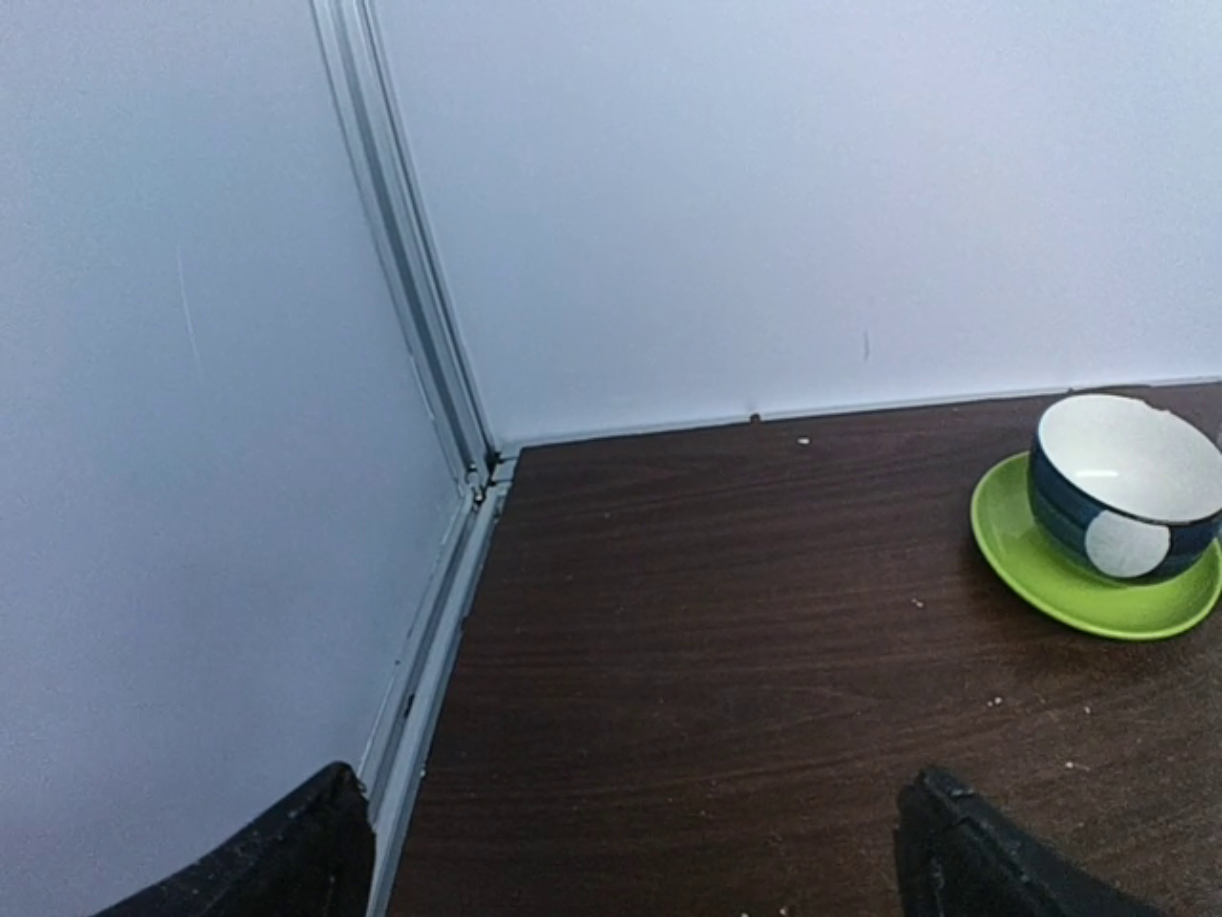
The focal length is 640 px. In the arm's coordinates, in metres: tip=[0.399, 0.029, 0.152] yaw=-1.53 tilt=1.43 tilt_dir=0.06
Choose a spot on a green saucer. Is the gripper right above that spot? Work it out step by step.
Green saucer: at (1096, 606)
Where the gripper would land: below the image
Error right in the image ≈ 0.205 m
Error up in the image ≈ 0.130 m
Image right, in the arm's axes = (cos(yaw), sin(yaw)) = (cos(-1.53), sin(-1.53)) = (0.041, -0.999)
Image up, in the arm's axes = (-sin(yaw), cos(yaw)) = (0.999, 0.041)
Move = error right × image right + error up × image up = 0.205 × (0.041, -0.999) + 0.130 × (0.999, 0.041) = (0.138, -0.199) m
New position = tip + move = (0.399, 0.029) + (0.138, -0.199) = (0.537, -0.170) m
Length of the move = √(0.138² + (-0.199)²) = 0.242 m
Lined up (within 0.02 m)? 0.242 ≥ 0.02, so no
